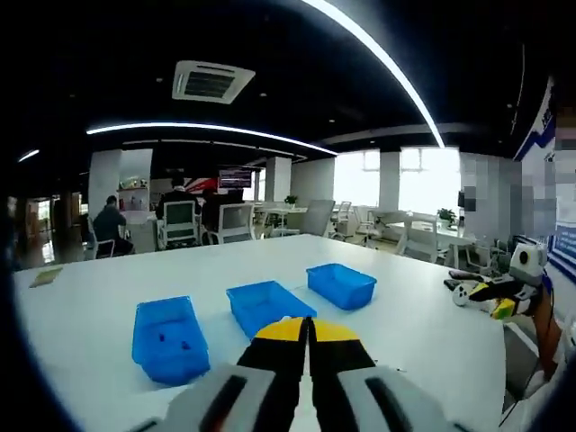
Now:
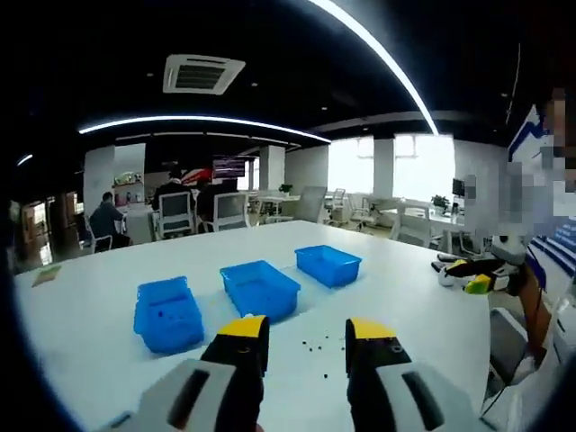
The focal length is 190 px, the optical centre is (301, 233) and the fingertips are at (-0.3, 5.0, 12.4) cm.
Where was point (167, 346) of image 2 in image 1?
[168, 375]
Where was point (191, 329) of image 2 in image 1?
[194, 358]
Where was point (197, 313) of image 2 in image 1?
[201, 339]
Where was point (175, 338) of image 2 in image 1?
[176, 367]
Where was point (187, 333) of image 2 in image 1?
[190, 361]
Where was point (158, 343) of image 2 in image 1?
[158, 371]
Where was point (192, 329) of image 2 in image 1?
[195, 358]
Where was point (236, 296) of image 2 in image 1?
[244, 321]
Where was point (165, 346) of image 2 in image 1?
[166, 375]
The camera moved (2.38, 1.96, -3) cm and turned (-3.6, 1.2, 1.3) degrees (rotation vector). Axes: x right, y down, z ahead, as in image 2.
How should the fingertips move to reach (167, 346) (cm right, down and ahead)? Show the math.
Same point in image 1: (168, 375)
Lens distortion: too large to triangulate
Estimated depth ≈ 20.8 cm
Right of the camera ≈ -21.6 cm
Down from the camera ≈ 18.2 cm
Offset = (right, down, depth) - fingertips = (-21.6, 18.2, 20.8) - (-0.3, 5.0, 12.4) = (-21.3, 13.2, 8.4) cm
Between the fingers? no
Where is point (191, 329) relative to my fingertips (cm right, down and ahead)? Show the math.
Same point in image 1: (194, 358)
Lens distortion: too large to triangulate
Estimated depth ≈ 23.9 cm
Right of the camera ≈ -17.8 cm
Down from the camera ≈ 15.4 cm
Offset = (right, down, depth) - fingertips = (-17.8, 15.4, 23.9) - (-0.3, 5.0, 12.4) = (-17.5, 10.4, 11.5) cm
Between the fingers? no
